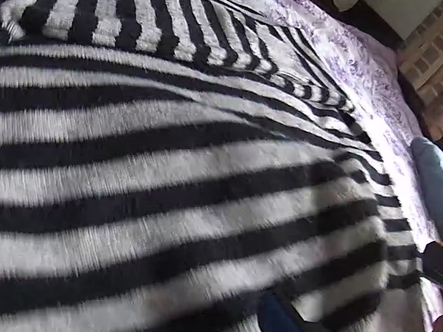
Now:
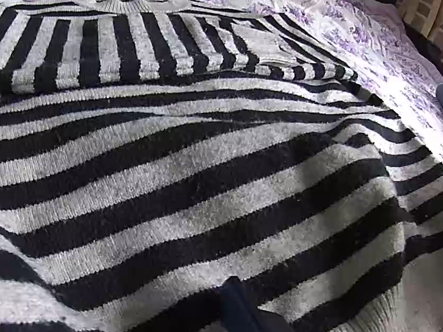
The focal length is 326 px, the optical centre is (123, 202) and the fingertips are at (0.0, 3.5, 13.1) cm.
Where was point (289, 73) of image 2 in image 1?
[299, 90]
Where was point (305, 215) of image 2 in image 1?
[310, 234]
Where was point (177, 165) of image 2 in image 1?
[216, 161]
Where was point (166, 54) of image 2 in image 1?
[199, 39]
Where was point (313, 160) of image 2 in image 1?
[326, 187]
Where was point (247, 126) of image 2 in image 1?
[279, 138]
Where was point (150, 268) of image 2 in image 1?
[184, 260]
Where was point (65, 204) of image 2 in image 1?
[99, 174]
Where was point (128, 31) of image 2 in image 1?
[163, 2]
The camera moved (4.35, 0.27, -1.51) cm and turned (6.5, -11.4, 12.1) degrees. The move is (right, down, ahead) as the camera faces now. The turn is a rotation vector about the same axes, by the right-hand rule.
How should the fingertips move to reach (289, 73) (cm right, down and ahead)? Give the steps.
Same point in image 1: (299, 90)
Lens distortion: large, but it has little effect on this depth
With the camera's turn undone = (299, 90) rotated by (-6.5, 11.4, -12.1) degrees = (356, 74)
Parallax in x = 356 - 289 = 67 px
Pixels from centre = 356 - 123 = 233 px
Depth = (focal length · move right - pixels from centre · move ahead) / parallax = (326 · 4.35 - 233 · (-1.51)) / 67 = (1418.1 - (-351.83)) / 67 = 1769.93 / 67 = 26.4 cm
Right of the camera ≈ 15.8 cm
Down from the camera ≈ -12.2 cm
Offset = (right, down, depth) - fingertips = (15.8, -12.2, 26.4) - (0.0, 3.5, 13.1) = (15.8, -15.7, 13.3) cm
Between the fingers? no
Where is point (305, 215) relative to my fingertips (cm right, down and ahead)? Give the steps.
Same point in image 1: (310, 234)
Lens distortion: too large to triangulate
Depth ≈ 14.6 cm
Right of the camera ≈ 9.2 cm
Down from the camera ≈ 0.7 cm
Offset = (right, down, depth) - fingertips = (9.2, 0.7, 14.6) - (0.0, 3.5, 13.1) = (9.2, -2.8, 1.5) cm
Between the fingers? no
